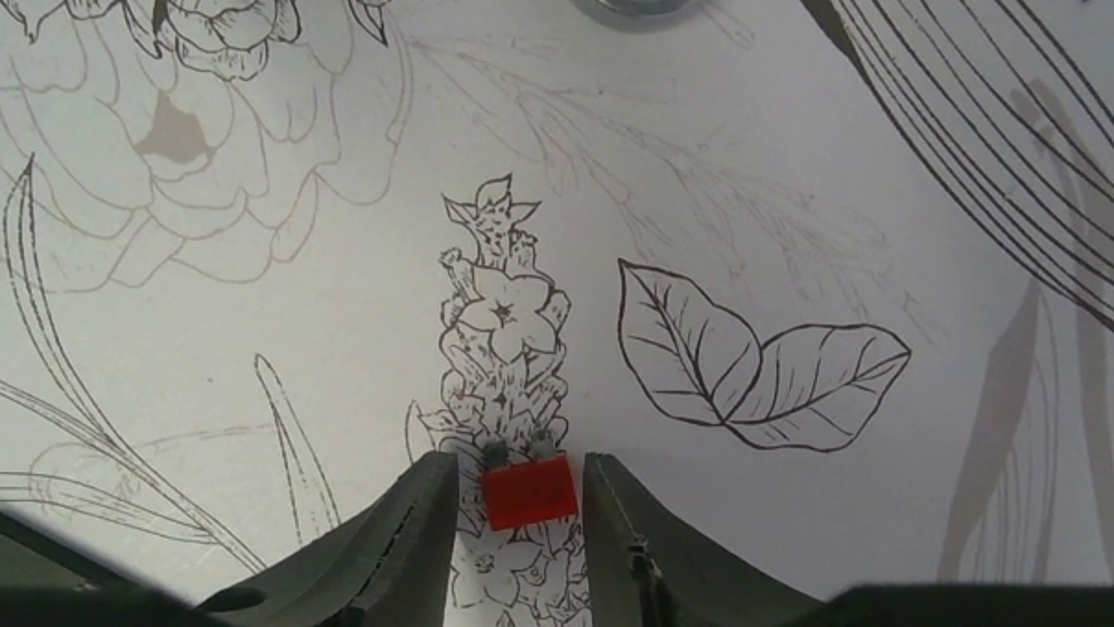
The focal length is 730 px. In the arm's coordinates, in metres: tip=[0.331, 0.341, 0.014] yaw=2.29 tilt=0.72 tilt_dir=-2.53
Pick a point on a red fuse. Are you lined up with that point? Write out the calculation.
Red fuse: at (526, 495)
Where the gripper would land, going straight down: (501, 465)
Error right in the picture ≈ 0.005 m
Error up in the picture ≈ -0.007 m
Picture right, in the arm's axes = (cos(yaw), sin(yaw)) = (cos(2.29), sin(2.29)) = (-0.659, 0.752)
Picture up, in the arm's axes = (-sin(yaw), cos(yaw)) = (-0.752, -0.659)
Move = error right · picture right + error up · picture up = 0.005 · (-0.659, 0.752) + (-0.007) · (-0.752, -0.659) = (0.002, 0.008) m
New position = tip + move = (0.331, 0.341) + (0.002, 0.008) = (0.333, 0.349) m
Length of the move = √(0.002² + 0.008²) = 0.008 m
Lined up (within 0.02 m)? 0.008 < 0.02, so yes
